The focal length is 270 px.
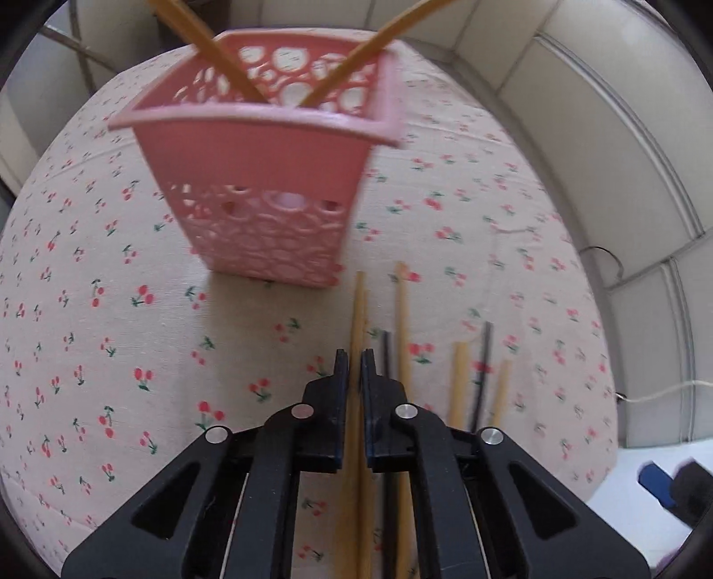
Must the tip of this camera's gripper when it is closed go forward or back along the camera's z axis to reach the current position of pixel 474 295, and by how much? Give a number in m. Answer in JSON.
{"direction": "forward", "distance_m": 0.033}

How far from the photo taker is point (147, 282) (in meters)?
0.124

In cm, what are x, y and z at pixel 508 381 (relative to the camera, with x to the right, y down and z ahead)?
(9.7, 5.7, 14.9)

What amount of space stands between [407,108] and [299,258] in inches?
8.05

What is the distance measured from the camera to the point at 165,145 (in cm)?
5.1

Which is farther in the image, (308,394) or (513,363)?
(513,363)

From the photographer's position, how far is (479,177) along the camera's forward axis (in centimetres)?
20.6

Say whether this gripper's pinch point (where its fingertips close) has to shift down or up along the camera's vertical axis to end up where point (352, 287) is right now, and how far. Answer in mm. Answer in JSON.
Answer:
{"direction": "up", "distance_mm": 36}

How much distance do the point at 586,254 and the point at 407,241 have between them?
690 mm

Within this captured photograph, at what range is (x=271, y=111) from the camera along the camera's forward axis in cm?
4.7

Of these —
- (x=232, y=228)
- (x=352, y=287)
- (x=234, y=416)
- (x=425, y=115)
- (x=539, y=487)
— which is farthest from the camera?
(x=425, y=115)

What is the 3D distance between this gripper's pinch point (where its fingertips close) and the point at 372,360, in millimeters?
21

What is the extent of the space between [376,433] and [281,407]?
0.214 feet

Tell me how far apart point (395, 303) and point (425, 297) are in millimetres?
20

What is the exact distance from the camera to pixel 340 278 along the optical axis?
0.149m

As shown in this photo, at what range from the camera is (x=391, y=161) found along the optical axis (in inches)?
7.41

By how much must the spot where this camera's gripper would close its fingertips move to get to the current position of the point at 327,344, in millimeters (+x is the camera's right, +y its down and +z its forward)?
(-14, -8, 6)

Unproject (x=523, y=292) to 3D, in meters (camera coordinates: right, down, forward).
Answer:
(0.122, 0.001, 0.174)

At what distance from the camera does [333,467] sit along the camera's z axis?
0.215 feet

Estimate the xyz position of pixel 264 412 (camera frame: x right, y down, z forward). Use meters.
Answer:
(-0.044, 0.059, 0.118)

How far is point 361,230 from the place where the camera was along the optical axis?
162 mm

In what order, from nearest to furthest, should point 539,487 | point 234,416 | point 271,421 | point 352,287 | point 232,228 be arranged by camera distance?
1. point 539,487
2. point 271,421
3. point 232,228
4. point 234,416
5. point 352,287

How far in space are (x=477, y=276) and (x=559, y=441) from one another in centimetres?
14.5

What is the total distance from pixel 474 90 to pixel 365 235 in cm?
113.0

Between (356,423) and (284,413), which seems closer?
(284,413)

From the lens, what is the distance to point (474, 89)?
81.1cm

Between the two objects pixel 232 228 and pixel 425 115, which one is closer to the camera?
pixel 232 228
